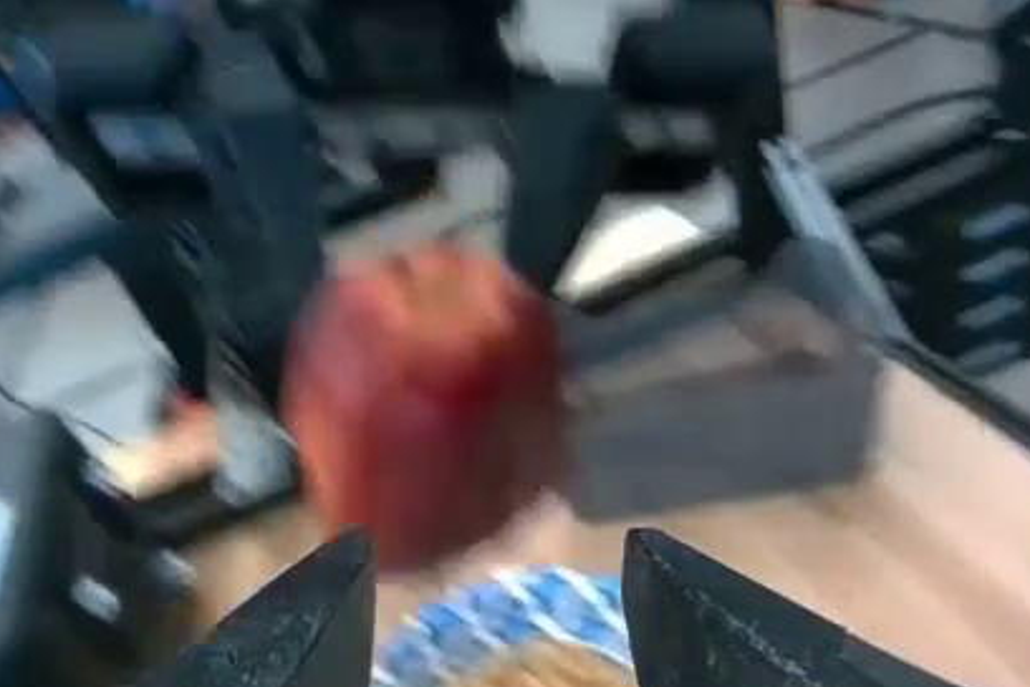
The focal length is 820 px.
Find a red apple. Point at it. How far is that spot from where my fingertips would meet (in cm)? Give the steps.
Where the fingertips would meet: at (502, 562), depth ≈ 11.0 cm
Red apple: at (422, 370), depth ≈ 15.1 cm
Ahead = object depth − fingertip depth = 15.1 − 11.0 = 4.1 cm
Right of the fingertips ≈ -1.1 cm
Down from the fingertips ≈ -2.8 cm
Straight-line distance = √(ahead² + right² + down²) = √(4.1² + (-1.1)² + (-2.8)²) = 5.1 cm
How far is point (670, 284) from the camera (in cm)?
63.0
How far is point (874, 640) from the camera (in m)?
0.387
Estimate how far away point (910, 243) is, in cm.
63.9
